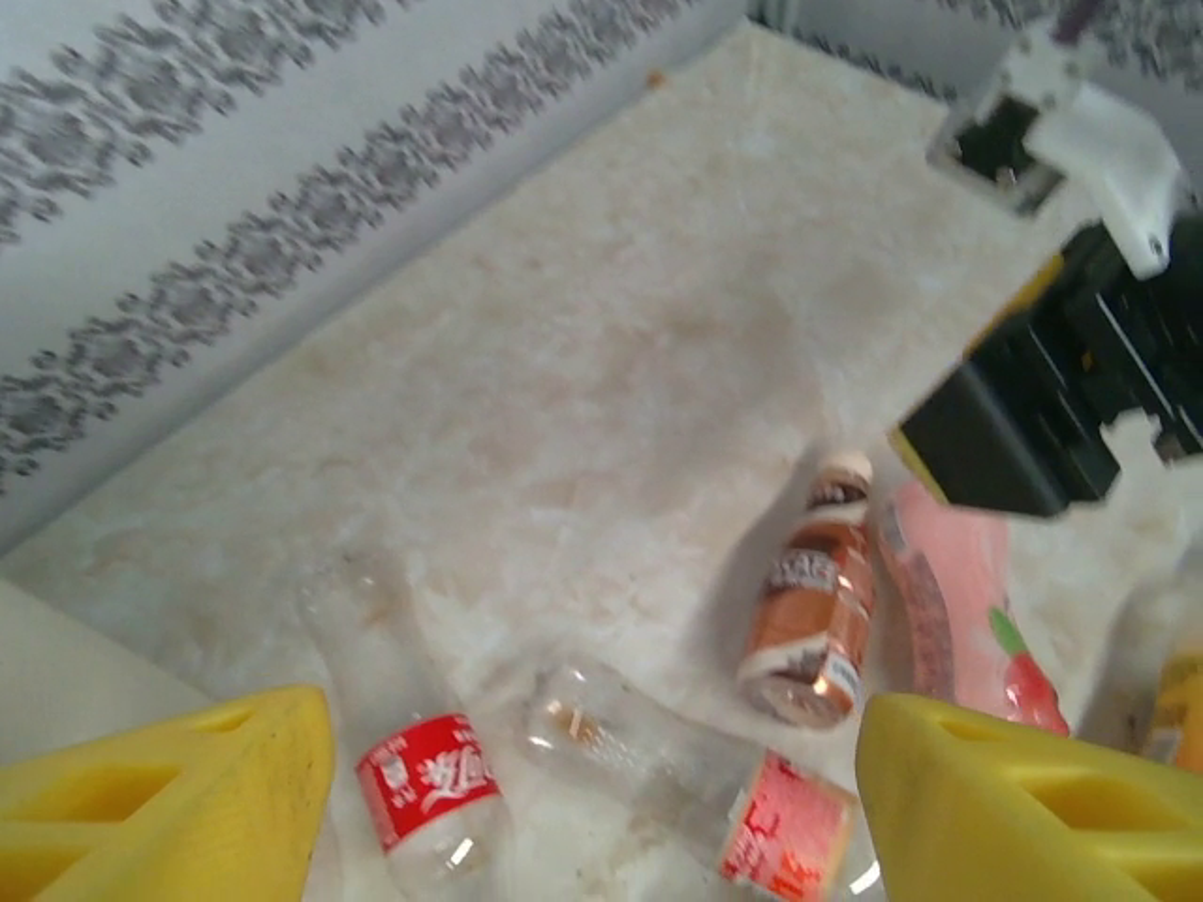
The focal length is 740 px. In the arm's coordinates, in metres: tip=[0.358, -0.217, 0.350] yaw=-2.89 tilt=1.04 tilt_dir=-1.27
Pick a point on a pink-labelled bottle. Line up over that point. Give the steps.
Pink-labelled bottle: at (440, 818)
Spot straight below the gripper: (645, 886)
Gap right in the picture ≈ -0.093 m
Gap up in the picture ≈ 0.025 m
Picture right, in the arm's axes = (cos(yaw), sin(yaw)) = (cos(-2.89), sin(-2.89)) = (-0.969, -0.249)
Picture up, in the arm's axes = (-sin(yaw), cos(yaw)) = (0.249, -0.969)
Move = gap right × picture right + gap up × picture up = -0.093 × (-0.969, -0.249) + 0.025 × (0.249, -0.969) = (0.096, -0.001) m
Goal = tip + move = (0.358, -0.217) + (0.096, -0.001) = (0.454, -0.218) m
Length of the move = √(0.096² + (-0.001)²) = 0.096 m
Already lined up (within 0.02 m)? 0.096 ≥ 0.02, so no
